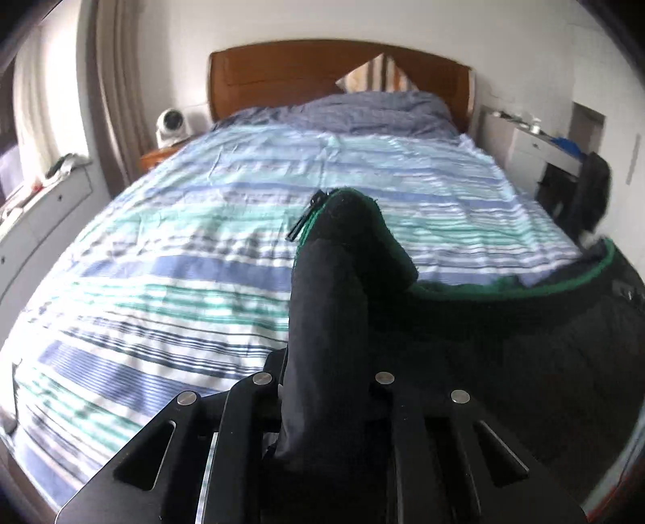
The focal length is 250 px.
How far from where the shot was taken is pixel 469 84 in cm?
101.3

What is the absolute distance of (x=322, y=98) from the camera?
112.2 centimetres

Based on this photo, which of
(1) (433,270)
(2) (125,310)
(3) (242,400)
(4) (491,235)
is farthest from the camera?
(4) (491,235)

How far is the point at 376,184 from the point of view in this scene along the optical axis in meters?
0.575

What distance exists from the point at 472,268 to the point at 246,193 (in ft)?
1.530

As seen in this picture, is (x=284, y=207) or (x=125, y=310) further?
(x=284, y=207)

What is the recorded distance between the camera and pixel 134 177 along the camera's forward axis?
1.323m

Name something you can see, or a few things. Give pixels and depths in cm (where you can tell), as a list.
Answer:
- white cabinet (536, 145)
- large dark garment (524, 330)
- white fan (171, 125): 122.7 cm
- striped bed (181, 250): 34.0 cm

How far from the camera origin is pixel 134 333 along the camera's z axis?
23.0cm

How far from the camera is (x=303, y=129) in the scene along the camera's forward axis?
96.9cm

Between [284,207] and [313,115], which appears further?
[313,115]

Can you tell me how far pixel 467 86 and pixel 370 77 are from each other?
25.78 inches

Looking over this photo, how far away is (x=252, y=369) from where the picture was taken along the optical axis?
0.222m

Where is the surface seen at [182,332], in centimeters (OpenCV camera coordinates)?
(-15.4, 7.4, 24.2)

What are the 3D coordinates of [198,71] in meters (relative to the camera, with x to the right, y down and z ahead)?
(-0.791, -1.276, 1.103)

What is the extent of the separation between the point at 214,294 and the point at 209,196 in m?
0.305

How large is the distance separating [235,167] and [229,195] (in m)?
0.186

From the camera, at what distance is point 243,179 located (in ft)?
1.842
